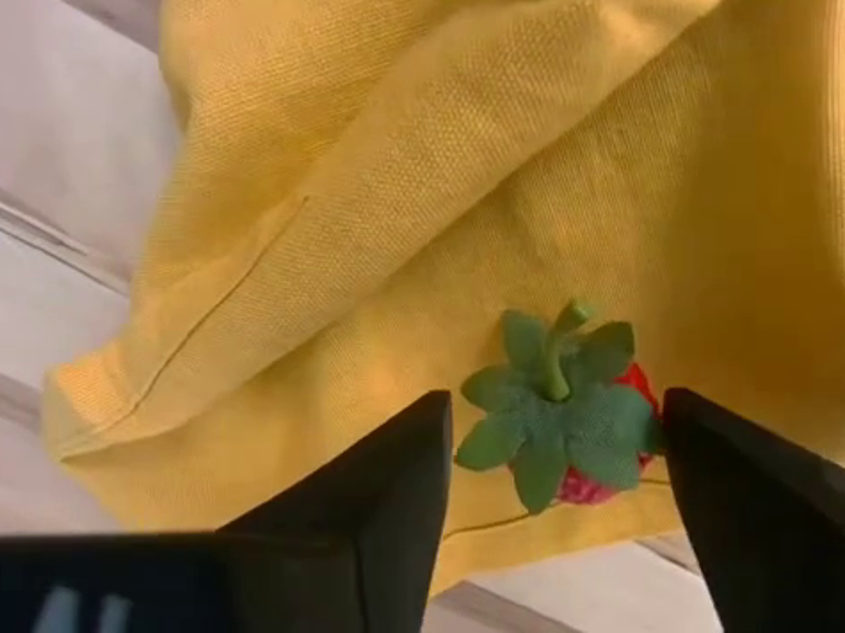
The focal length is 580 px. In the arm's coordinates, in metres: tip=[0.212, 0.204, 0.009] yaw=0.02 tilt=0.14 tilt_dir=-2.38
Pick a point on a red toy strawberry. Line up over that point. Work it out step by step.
Red toy strawberry: at (568, 427)
Going straight down, the gripper lands at: (565, 412)
Error right in the image ≈ 0.001 m
Error up in the image ≈ -0.001 m
Image right, in the arm's axes = (cos(yaw), sin(yaw)) = (cos(0.02), sin(0.02)) = (1.000, 0.020)
Image up, in the arm's axes = (-sin(yaw), cos(yaw)) = (-0.020, 1.000)
Move = error right × image right + error up × image up = 0.001 × (1.000, 0.020) + (-0.001) × (-0.020, 1.000) = (0.001, -0.001) m
New position = tip + move = (0.212, 0.204) + (0.001, -0.001) = (0.213, 0.203) m
Distance to move = √(0.001² + (-0.001)²) = 0.001 m
Lined up to begin with (within 0.02 m)? 0.001 < 0.02, so yes
